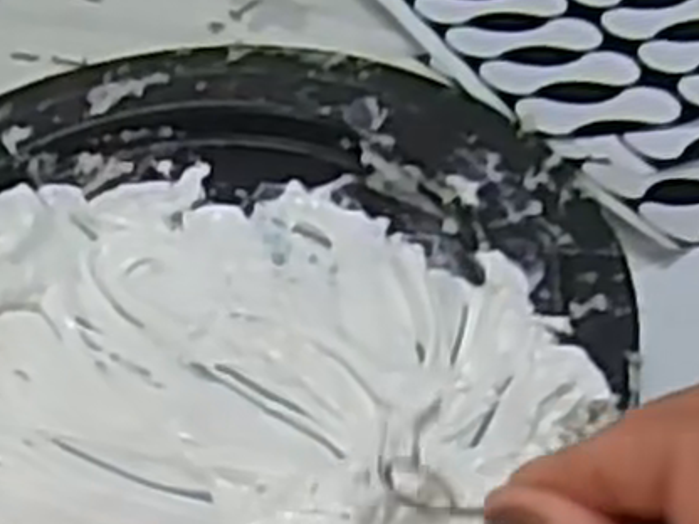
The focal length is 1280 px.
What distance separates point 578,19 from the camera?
1.948 feet

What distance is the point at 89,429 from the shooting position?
0.386m

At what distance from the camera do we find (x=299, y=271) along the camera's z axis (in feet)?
1.424

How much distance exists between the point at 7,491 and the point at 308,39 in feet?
0.950

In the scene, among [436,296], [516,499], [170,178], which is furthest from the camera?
[170,178]

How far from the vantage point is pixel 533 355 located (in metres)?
0.375

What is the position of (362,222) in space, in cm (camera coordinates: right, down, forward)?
(0.4, -1.3, 45.1)

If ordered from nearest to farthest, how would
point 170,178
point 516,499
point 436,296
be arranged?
point 516,499 → point 436,296 → point 170,178

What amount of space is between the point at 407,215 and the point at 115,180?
0.110 metres

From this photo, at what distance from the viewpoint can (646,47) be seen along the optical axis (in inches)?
22.84

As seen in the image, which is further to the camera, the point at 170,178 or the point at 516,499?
the point at 170,178

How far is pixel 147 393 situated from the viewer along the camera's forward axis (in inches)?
15.65

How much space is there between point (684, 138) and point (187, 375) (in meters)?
0.240

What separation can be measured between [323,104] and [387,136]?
29 millimetres

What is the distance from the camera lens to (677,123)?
54.1 cm

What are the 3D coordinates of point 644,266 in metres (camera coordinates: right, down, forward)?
(0.102, 0.002, 0.461)

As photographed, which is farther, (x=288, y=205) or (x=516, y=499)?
(x=288, y=205)

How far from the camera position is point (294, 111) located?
1.568 ft

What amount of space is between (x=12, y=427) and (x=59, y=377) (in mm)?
26

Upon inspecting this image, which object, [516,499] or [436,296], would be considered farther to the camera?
[436,296]

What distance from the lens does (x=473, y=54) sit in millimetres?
553

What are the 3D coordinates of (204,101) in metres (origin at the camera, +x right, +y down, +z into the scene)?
(-0.055, -0.060, 0.487)

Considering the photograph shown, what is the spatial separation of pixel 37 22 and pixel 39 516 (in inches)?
12.87
